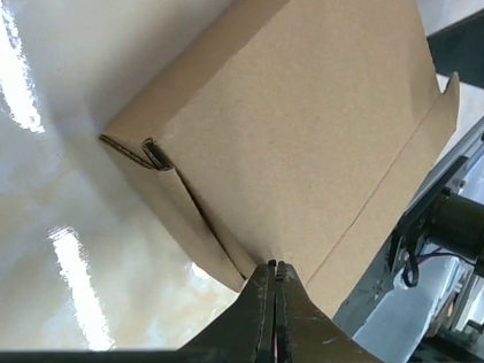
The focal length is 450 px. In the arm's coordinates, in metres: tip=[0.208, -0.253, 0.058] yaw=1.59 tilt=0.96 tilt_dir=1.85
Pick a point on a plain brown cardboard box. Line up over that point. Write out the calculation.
Plain brown cardboard box: at (285, 140)
Spot straight below the gripper: (180, 224)
Offset right in the image ≈ 0.020 m
Offset up in the image ≈ 0.039 m
Image right, in the arm's axes = (cos(yaw), sin(yaw)) = (cos(1.59), sin(1.59)) = (-0.019, 1.000)
Image up, in the arm's axes = (-sin(yaw), cos(yaw)) = (-1.000, -0.019)
Move = offset right × image right + offset up × image up = 0.020 × (-0.019, 1.000) + 0.039 × (-1.000, -0.019) = (-0.039, 0.019) m
Target = tip + move = (0.208, -0.253) + (-0.039, 0.019) = (0.169, -0.234) m
Distance to move = √((-0.039)² + 0.019²) = 0.043 m
Lined up before moving (within 0.02 m)? 0.043 ≥ 0.02, so no
